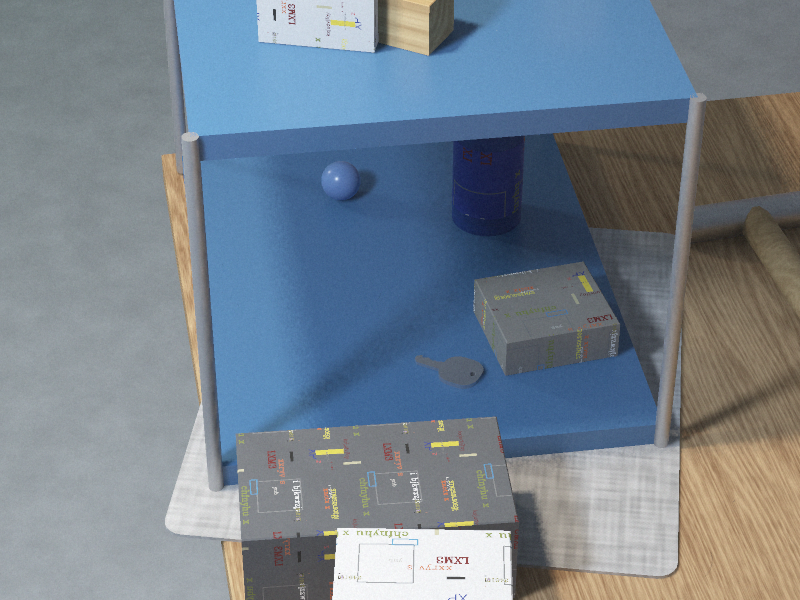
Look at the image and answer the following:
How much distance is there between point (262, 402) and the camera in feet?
4.270

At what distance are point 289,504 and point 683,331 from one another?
0.365m

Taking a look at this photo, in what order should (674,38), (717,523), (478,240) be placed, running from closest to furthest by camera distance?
(717,523) < (478,240) < (674,38)

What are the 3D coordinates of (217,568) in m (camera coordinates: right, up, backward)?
(-0.218, -0.321, -2.380)

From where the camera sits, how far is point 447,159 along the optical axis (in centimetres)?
152.9

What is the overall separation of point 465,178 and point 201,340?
313 millimetres

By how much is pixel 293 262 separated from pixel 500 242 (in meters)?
0.151

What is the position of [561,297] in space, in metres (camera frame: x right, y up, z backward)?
(0.109, 0.002, -1.344)

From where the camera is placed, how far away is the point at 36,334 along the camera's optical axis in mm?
2736

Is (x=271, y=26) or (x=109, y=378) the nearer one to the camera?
(x=271, y=26)

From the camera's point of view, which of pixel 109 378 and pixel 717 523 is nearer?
pixel 717 523

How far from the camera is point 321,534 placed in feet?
3.730

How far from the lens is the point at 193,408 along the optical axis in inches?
102.85

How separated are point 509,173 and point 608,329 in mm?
159

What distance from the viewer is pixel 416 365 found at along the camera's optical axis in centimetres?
133.2

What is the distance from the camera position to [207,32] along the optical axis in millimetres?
1193

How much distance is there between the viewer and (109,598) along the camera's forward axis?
92.16 inches
